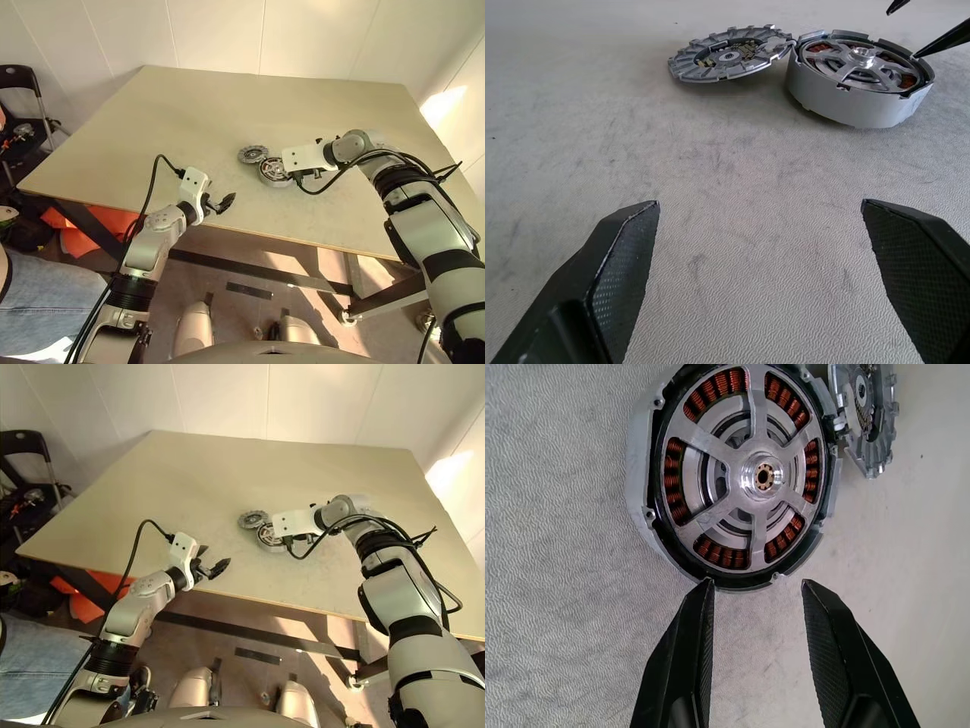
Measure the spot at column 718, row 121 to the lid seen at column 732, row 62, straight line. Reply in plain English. The segment joining the spot at column 718, row 121 and the lid seen at column 732, row 62 has a length of 5.4 centimeters.
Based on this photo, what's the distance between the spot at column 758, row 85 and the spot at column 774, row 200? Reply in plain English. The distance separating the spot at column 758, row 85 and the spot at column 774, row 200 is roughly 11.4 centimeters.
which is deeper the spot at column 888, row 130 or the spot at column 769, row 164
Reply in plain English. Between the spot at column 888, row 130 and the spot at column 769, row 164, the greater distance from the camera belongs to the spot at column 888, row 130.
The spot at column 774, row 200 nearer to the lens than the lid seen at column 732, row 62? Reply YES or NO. YES
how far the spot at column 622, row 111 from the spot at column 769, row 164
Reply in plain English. The distance separating the spot at column 622, row 111 and the spot at column 769, row 164 is roughly 9.9 centimeters.
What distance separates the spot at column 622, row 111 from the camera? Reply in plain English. The image puts the spot at column 622, row 111 at a depth of 18.8 centimeters.
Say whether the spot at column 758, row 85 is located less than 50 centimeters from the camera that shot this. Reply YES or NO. YES
